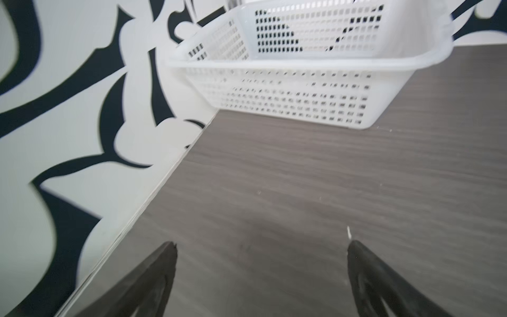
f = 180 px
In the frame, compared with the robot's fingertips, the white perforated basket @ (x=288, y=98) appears higher.
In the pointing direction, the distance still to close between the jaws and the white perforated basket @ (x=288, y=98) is 190 millimeters.
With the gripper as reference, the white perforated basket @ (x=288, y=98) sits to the right.
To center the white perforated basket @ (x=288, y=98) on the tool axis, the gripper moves 45 millimeters right and 40 millimeters up.
